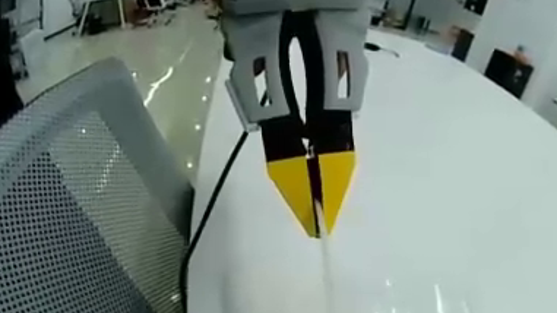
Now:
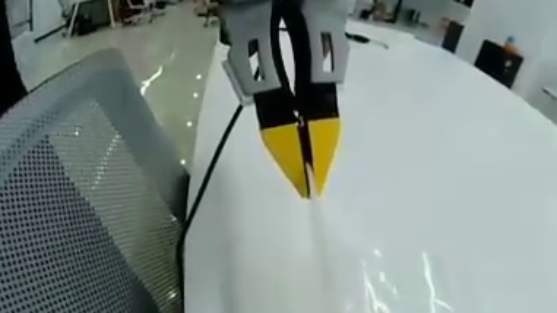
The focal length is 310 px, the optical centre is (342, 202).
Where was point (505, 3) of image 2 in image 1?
[515, 11]
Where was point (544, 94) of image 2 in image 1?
[554, 105]
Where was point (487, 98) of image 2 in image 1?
[499, 113]
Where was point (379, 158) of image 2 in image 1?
[389, 173]
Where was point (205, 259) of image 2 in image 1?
[207, 278]
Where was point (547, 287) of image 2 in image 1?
[556, 308]
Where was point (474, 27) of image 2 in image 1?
[484, 35]
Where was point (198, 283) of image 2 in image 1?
[201, 297]
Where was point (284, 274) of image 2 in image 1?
[289, 296]
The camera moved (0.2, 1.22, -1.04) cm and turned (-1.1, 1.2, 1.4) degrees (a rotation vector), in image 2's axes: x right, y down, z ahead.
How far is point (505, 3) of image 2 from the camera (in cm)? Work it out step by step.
Match in image 1: (515, 11)
Lens distortion: too large to triangulate
Depth by eye ≈ 203.2 cm
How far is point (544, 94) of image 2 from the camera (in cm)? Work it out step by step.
Match in image 1: (554, 105)
Lens distortion: too large to triangulate
Depth by eye ≈ 207.3 cm
